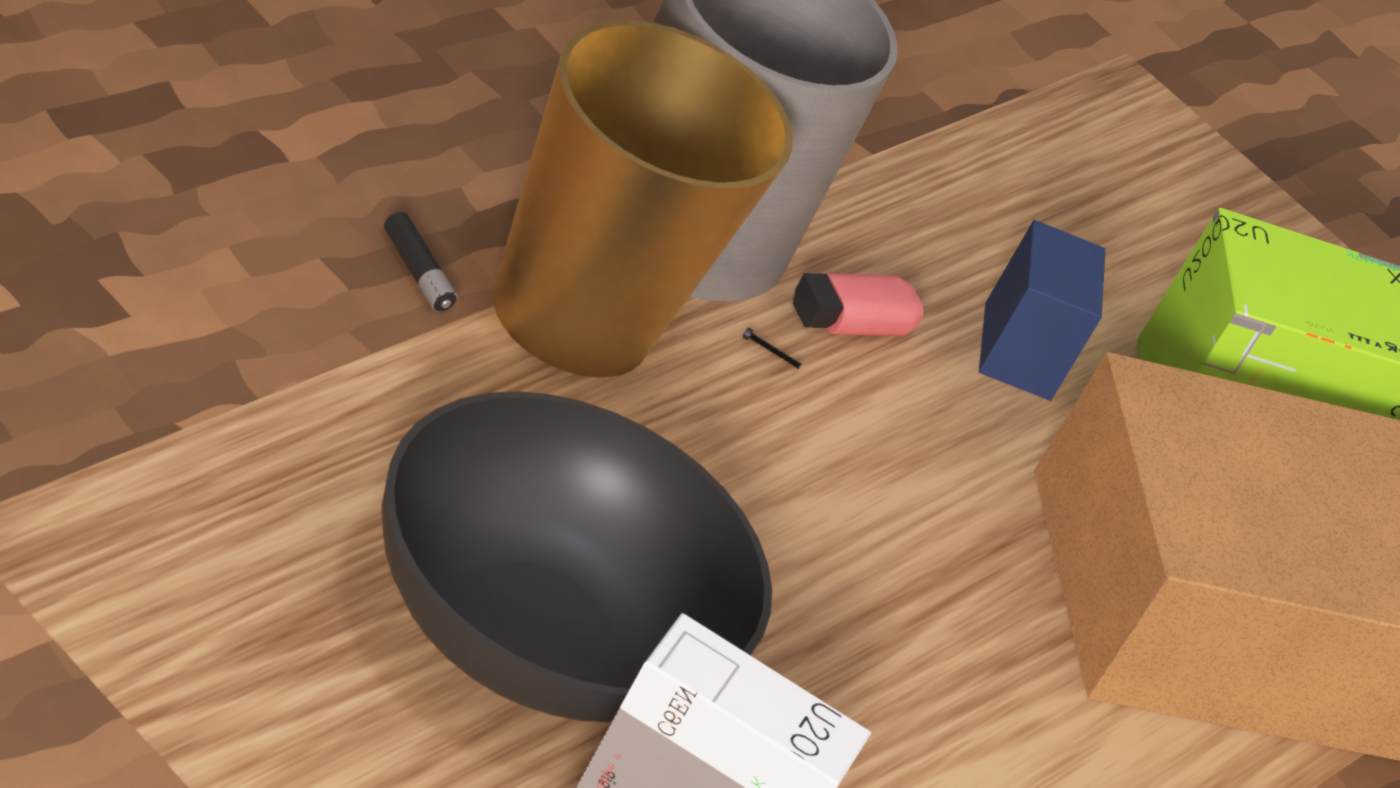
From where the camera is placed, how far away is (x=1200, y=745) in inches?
54.92

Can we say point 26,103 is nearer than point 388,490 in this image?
No

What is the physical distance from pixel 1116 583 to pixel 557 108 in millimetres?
268

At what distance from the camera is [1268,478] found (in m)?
1.42

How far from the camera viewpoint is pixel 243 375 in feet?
4.41

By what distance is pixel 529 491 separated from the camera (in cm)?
133.2

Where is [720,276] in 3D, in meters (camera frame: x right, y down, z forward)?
(0.008, -0.046, 1.467)

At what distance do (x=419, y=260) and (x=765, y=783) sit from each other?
1.018 ft

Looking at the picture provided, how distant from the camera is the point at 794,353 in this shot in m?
1.47

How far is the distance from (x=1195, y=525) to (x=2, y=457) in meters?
0.43

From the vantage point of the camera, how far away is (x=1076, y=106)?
1678mm

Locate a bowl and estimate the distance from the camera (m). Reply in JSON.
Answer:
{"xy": [563, 548], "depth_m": 1.332}

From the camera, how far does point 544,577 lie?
132.0cm

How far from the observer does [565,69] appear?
1.36 m

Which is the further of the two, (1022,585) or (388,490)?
(1022,585)

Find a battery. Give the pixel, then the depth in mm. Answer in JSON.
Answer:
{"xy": [420, 261], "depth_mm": 1411}

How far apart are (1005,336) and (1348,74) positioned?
372mm

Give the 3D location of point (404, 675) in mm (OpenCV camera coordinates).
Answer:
(-99, 94, 1265)
